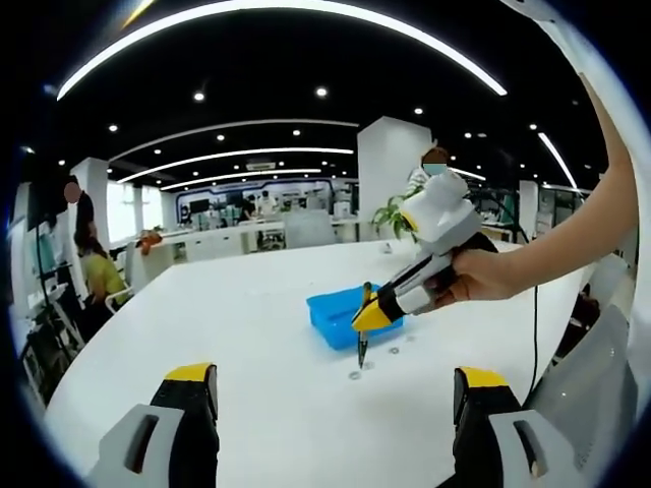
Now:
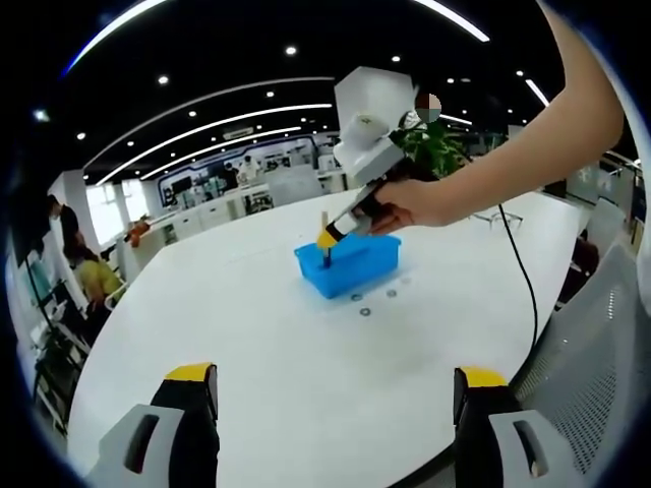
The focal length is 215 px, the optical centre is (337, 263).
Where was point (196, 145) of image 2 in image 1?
[219, 170]
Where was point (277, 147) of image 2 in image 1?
[295, 187]
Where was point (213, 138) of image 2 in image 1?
[236, 166]
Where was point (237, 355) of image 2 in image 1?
[241, 389]
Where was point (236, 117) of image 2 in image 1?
[261, 150]
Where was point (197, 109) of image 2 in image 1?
[226, 134]
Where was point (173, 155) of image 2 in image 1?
[195, 173]
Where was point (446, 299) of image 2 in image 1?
[445, 359]
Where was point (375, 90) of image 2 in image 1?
[396, 141]
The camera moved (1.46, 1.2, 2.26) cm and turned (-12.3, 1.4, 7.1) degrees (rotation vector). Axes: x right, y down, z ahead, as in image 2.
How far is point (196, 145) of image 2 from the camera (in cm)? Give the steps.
Same point in image 1: (219, 170)
Lens distortion: too large to triangulate
Depth ≈ 388.2 cm
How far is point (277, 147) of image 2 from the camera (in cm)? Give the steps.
Same point in image 1: (295, 187)
Lens distortion: too large to triangulate
Depth ≈ 455.5 cm
